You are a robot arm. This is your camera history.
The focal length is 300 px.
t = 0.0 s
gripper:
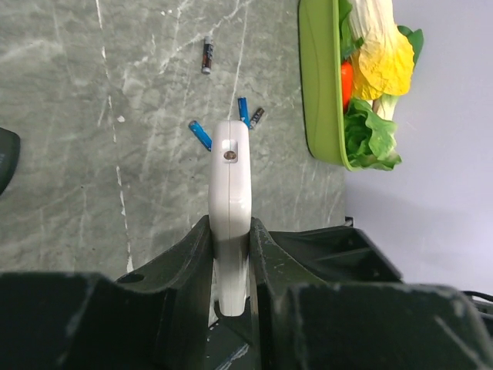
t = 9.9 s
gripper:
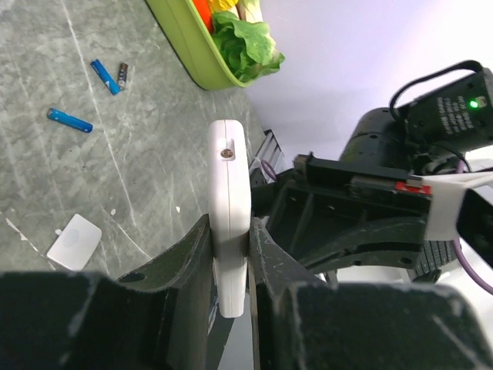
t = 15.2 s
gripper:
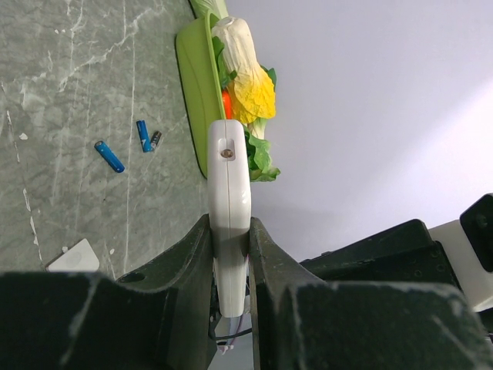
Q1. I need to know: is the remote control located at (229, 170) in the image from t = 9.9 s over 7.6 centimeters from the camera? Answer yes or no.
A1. yes

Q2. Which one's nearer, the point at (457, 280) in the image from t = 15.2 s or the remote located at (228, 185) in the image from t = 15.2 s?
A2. the remote located at (228, 185) in the image from t = 15.2 s

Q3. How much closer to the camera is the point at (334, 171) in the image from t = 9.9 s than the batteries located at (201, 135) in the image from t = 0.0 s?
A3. 12.2 centimeters

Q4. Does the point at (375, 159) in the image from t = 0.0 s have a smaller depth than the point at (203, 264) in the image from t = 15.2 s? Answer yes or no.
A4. no

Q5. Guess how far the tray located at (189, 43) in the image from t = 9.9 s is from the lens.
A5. 49.0 centimeters

